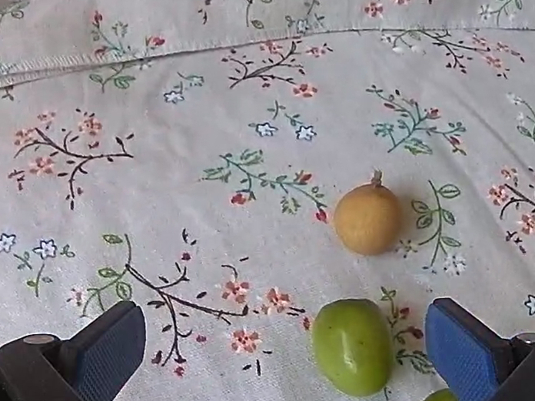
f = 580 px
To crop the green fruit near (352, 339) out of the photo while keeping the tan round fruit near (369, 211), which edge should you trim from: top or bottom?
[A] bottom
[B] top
[A]
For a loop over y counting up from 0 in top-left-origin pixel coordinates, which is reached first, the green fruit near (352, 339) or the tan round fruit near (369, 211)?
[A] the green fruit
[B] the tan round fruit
[B]
